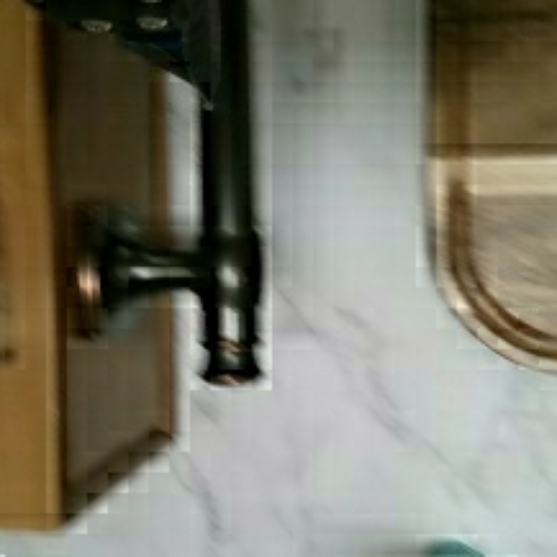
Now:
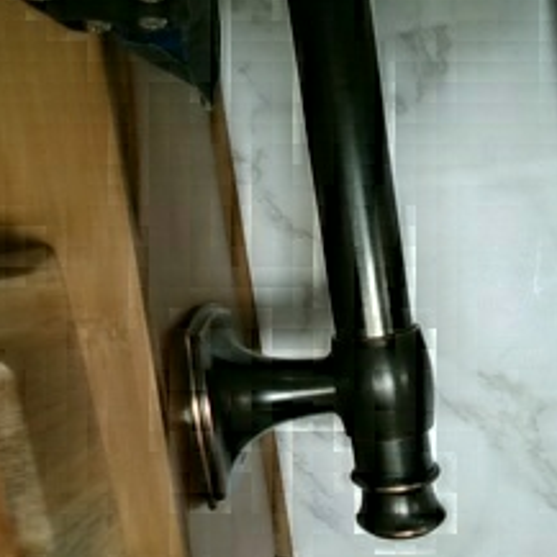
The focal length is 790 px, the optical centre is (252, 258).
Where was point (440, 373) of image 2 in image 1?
[305, 306]
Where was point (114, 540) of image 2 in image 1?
[3, 324]
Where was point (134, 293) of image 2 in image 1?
[43, 158]
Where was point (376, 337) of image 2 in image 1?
[225, 233]
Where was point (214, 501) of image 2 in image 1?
[92, 335]
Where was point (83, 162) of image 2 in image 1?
[21, 61]
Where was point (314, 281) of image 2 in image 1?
hidden
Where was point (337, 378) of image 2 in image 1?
[198, 267]
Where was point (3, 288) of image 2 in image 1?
out of view
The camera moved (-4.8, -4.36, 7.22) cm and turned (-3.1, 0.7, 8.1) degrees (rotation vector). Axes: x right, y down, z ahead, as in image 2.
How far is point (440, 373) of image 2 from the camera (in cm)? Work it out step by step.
Same point in image 1: (305, 306)
Lens distortion: small
Without the rotation = (305, 306) rotated by (3.1, -0.7, -8.1) degrees = (298, 256)
Parallax in x = 298 - 440 = -142 px
Pixels from centre = 298 - 252 = 46 px
Depth = (focal length × move right - pixels from centre × move ahead) / parallax = (790 × (-4.8) - 46 × 7.22) / (-142) = (-3792 - 332.12) / (-142) = -4124.12 / (-142) = 29.0 cm
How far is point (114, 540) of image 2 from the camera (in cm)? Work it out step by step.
Same point in image 1: (3, 324)
Lens distortion: small
Without the rotation = (3, 324) rotated by (3.1, -0.7, -8.1) degrees = (2, 316)
Parallax in y = 316 - 540 = -224 px
Pixels from centre = 316 - 258 = 58 px
Depth = (focal length × move down - pixels from centre × move ahead) / parallax = (790 × (-4.36) - 58 × 7.22) / (-224) = (-3444.4 - 418.76) / (-224) = -3863.16 / (-224) = 17.2 cm
